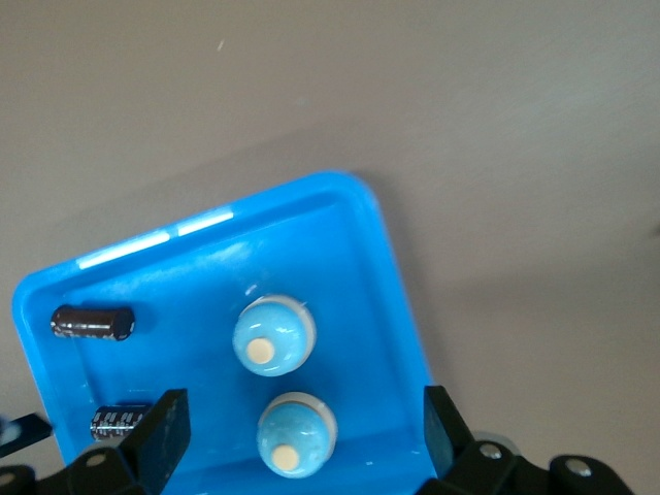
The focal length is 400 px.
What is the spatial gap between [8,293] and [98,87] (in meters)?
0.214

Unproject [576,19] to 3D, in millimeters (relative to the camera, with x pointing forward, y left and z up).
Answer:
(275, -170, 160)

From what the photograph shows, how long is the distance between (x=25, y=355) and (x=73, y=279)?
7.8 centimetres

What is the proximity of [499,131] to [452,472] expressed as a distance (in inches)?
10.15

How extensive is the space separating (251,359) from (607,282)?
0.269 meters

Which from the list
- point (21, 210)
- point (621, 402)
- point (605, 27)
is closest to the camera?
point (605, 27)

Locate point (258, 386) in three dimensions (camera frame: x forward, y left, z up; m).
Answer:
(0.345, 0.064, -0.119)

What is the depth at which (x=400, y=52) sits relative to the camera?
296 millimetres

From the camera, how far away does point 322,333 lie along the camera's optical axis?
329 millimetres

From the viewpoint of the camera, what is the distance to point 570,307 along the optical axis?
295 mm

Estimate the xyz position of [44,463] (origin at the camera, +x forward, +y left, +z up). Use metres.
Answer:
(0.386, 0.280, -0.209)

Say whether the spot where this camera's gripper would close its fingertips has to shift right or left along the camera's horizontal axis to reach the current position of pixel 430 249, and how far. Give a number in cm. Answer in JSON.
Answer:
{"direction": "right", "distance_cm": 8.7}

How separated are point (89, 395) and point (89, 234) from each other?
149mm

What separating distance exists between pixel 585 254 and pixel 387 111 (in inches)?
7.08

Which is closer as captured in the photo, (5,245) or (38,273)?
(38,273)

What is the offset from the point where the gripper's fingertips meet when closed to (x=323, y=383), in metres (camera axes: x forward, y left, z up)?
(0.171, -0.003, -0.053)

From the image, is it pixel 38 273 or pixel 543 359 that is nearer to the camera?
pixel 543 359

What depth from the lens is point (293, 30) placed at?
12.13 inches

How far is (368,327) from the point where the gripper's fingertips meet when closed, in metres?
0.162

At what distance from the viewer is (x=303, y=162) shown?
31.8 centimetres

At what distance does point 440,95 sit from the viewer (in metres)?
0.295

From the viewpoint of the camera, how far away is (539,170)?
28.9 cm

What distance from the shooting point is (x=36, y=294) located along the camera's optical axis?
335mm

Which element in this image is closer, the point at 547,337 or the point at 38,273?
the point at 547,337

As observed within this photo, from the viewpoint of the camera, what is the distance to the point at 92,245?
358 mm

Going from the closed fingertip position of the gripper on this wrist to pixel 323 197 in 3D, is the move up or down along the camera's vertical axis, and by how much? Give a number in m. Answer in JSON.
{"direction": "up", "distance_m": 0.098}

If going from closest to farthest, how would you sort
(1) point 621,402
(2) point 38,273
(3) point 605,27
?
(3) point 605,27 < (1) point 621,402 < (2) point 38,273
